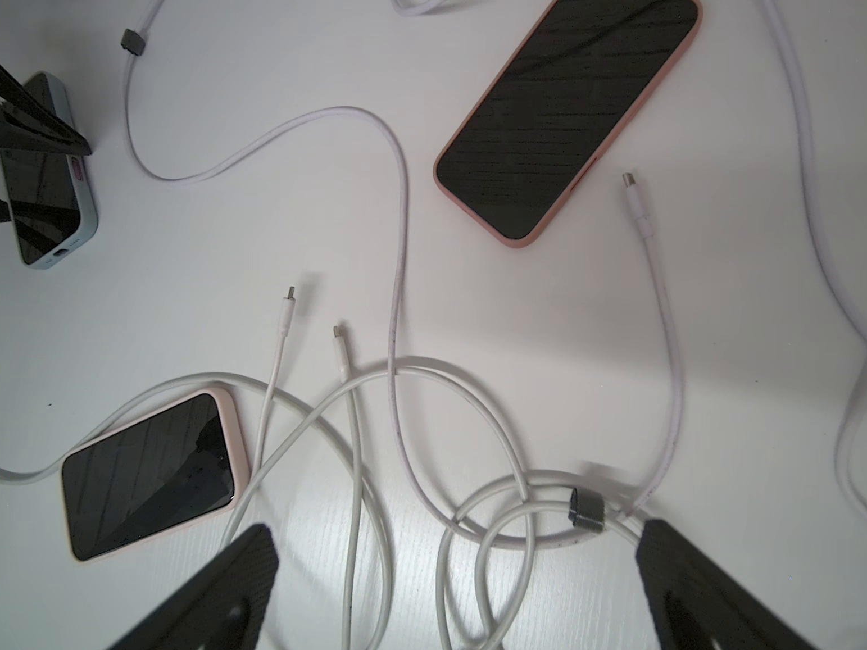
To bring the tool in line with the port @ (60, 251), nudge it left.
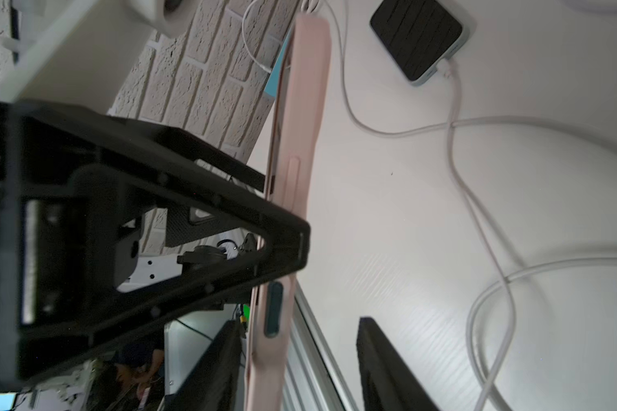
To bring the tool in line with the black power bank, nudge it right.
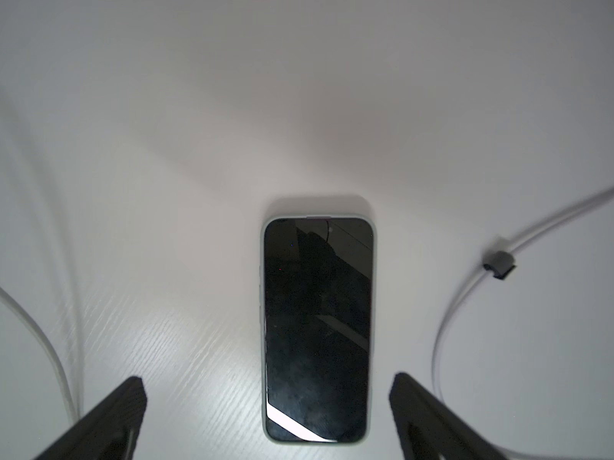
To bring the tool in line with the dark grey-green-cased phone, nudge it right.
